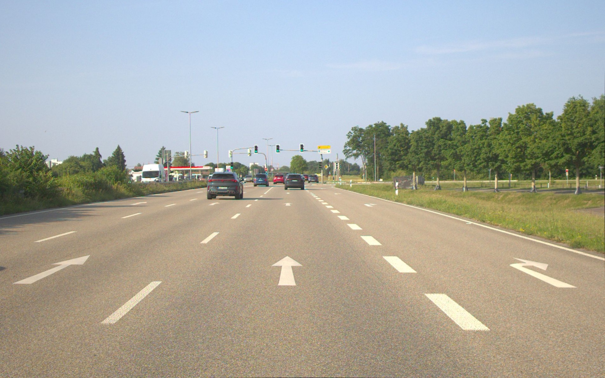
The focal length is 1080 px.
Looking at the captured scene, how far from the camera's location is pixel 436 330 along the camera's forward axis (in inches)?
414

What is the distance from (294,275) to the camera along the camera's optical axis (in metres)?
15.7

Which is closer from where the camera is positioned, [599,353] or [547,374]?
[547,374]

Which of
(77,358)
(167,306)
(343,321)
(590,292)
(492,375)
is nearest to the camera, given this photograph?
(492,375)

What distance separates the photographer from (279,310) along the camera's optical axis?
11974mm

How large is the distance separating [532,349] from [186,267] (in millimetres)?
8504

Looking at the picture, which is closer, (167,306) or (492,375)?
(492,375)

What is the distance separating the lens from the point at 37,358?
8841 mm

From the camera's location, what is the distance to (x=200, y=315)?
38.1ft

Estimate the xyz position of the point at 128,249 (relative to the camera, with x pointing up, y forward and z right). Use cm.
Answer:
(-122, 2071, -331)

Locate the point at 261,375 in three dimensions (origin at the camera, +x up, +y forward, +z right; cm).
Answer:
(-143, 816, -30)

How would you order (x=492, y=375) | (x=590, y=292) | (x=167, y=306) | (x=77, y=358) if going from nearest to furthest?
(x=492, y=375) → (x=77, y=358) → (x=167, y=306) → (x=590, y=292)

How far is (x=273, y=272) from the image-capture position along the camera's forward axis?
16.4 meters

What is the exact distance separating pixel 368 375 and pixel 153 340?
2.46 metres

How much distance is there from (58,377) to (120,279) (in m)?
7.29

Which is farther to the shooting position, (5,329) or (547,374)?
(5,329)

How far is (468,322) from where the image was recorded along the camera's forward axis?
11.0m

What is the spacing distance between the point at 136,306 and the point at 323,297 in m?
2.35

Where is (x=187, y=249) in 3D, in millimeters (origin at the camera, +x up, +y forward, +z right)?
(-1231, 20799, -2184)

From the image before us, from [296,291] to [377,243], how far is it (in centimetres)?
912

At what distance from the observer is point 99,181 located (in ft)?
185

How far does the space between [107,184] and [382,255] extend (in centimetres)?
4084

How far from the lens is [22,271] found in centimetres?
1628
